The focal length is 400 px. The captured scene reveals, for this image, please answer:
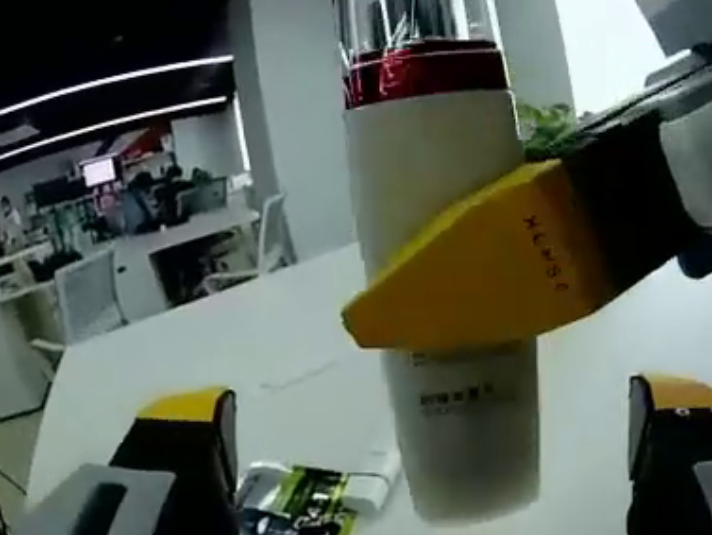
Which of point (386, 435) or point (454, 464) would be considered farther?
point (386, 435)

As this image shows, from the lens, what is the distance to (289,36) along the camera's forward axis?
281.4 centimetres

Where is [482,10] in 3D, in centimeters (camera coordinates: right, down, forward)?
(2.5, -5.4, 6.9)

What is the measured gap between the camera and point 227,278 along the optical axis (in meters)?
2.02

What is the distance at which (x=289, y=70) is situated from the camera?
2878 mm

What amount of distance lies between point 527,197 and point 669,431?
6.6cm

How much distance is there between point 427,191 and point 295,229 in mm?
3136

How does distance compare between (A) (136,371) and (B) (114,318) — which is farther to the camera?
(B) (114,318)

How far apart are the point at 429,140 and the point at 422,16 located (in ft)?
0.09

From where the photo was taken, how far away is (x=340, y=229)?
3.35 meters

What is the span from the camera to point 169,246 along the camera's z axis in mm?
2248

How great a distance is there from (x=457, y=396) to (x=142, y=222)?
150.09 inches

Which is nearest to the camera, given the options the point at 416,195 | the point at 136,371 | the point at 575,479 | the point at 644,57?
the point at 416,195

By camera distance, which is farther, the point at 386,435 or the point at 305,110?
the point at 305,110

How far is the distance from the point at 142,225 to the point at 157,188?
623 mm

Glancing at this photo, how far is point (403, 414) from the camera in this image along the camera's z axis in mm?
94

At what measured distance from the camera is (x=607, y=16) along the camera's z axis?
5.556 ft

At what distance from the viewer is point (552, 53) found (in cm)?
209.8

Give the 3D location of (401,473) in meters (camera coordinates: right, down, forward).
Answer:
(0.040, 0.235, 0.410)

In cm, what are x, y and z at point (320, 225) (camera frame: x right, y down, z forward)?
(-29.6, -33.3, 325.6)

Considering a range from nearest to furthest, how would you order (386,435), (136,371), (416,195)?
(416,195) < (386,435) < (136,371)

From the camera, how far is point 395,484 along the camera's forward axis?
0.39 m

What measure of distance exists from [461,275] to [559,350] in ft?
1.81
